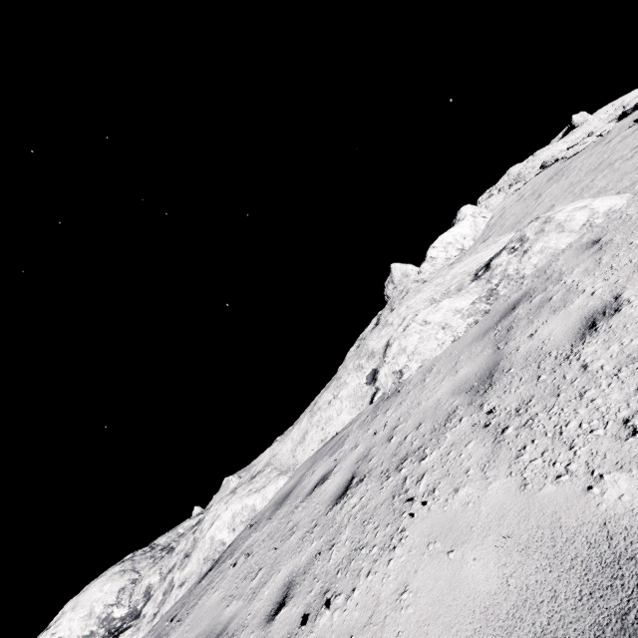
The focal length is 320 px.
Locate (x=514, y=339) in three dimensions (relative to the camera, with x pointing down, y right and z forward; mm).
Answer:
(247, 2367, 3855)

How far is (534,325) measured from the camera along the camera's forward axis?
148 inches

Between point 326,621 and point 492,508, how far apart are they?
147 cm

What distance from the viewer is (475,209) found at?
21266 mm

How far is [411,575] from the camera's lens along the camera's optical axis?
207cm

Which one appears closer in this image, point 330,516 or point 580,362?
point 580,362

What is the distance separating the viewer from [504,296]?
18.3ft

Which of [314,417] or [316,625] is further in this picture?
[314,417]

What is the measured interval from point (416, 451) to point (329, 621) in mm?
1672

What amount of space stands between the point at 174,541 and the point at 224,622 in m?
7.26

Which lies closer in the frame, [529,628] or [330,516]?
[529,628]

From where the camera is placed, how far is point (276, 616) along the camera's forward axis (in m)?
2.85

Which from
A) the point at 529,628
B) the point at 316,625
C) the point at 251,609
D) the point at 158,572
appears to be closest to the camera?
the point at 529,628

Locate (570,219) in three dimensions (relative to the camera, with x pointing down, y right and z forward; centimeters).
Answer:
(-171, 435, 551)

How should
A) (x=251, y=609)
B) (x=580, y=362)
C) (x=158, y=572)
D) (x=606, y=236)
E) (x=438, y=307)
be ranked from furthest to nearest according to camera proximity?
(x=158, y=572) > (x=438, y=307) > (x=606, y=236) > (x=251, y=609) > (x=580, y=362)

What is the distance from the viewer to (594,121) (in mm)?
62375

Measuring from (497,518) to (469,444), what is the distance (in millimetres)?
887

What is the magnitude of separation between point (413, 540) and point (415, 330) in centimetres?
470

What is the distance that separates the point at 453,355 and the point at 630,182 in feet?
15.6

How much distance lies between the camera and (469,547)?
1.93 meters

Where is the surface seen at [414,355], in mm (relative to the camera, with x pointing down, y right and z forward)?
(709, 1856, 6219)

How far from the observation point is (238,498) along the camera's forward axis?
24.7 feet

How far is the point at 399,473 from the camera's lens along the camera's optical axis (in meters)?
3.31
